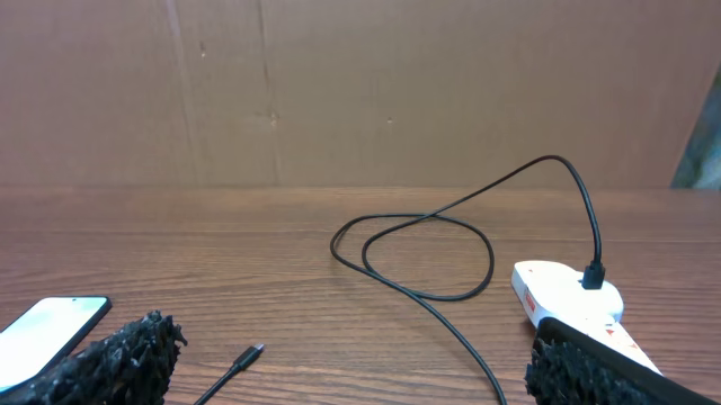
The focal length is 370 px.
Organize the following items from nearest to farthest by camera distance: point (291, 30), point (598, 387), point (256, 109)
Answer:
point (598, 387)
point (291, 30)
point (256, 109)

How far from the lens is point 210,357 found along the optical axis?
314mm

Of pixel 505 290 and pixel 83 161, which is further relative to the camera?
pixel 83 161

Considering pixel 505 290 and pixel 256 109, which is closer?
pixel 505 290

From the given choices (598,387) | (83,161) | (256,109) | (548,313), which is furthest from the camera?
(83,161)

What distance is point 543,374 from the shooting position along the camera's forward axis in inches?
3.57

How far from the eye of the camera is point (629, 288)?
1.256ft

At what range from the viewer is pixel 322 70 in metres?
0.567

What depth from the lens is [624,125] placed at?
573 millimetres

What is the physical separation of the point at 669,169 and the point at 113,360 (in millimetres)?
777

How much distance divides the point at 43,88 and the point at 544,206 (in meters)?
0.835

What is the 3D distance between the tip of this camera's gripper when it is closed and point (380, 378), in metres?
0.225

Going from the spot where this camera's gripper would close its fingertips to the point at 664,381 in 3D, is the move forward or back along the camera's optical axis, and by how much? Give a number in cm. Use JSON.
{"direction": "back", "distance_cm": 3.2}

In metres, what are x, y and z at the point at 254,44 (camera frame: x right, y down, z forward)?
(-0.158, -0.240, 0.557)

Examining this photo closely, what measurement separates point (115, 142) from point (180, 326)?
0.449 meters

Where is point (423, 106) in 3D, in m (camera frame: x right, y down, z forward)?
(0.104, -0.150, 0.580)

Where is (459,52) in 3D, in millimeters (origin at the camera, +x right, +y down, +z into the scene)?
(152, -222, 544)

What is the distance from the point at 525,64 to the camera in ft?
1.787

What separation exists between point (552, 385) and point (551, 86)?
57.5cm

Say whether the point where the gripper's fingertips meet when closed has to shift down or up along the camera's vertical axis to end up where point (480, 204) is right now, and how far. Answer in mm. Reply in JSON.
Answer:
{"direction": "up", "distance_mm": 30}

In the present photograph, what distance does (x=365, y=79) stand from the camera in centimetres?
56.8

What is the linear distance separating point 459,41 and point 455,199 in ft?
0.783

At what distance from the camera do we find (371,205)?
22.46 inches

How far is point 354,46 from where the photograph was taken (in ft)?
1.805

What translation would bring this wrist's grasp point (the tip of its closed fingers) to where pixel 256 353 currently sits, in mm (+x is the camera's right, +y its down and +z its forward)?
(-86, 96, 216)

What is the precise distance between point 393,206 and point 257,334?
29.6cm

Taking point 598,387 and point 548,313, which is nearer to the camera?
point 598,387
